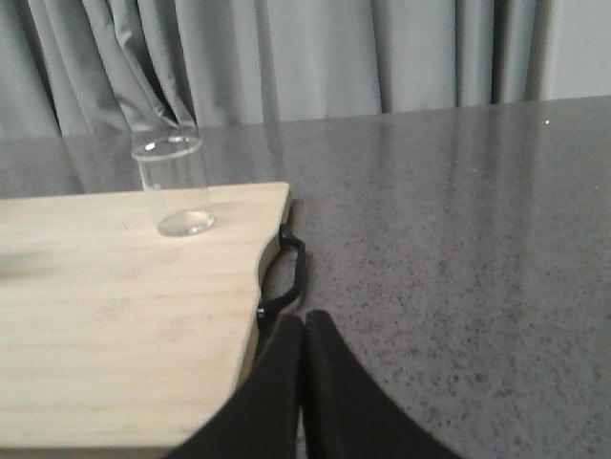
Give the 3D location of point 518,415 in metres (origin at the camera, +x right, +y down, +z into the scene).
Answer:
(0.086, 0.080, 0.193)

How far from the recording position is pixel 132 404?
7.73 inches

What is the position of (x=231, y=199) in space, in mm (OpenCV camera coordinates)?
(-66, -17, 400)

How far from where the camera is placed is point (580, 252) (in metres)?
0.304

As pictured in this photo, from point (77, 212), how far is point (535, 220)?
0.374 m

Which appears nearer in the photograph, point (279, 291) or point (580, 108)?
point (279, 291)

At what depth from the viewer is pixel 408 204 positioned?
40.2 centimetres

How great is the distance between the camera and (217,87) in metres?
0.729

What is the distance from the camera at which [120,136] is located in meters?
0.735

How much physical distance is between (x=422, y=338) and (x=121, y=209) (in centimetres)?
28.1

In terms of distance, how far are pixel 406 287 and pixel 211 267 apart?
122 mm

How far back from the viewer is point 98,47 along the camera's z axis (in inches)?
27.94

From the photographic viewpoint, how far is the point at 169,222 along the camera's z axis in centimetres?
34.3

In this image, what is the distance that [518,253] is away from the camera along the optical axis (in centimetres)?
31.0

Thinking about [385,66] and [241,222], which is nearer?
[241,222]

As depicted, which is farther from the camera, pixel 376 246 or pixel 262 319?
pixel 376 246

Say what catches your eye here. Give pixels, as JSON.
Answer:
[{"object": "beaker", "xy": [176, 186]}]

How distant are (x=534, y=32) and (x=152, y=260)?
631 millimetres
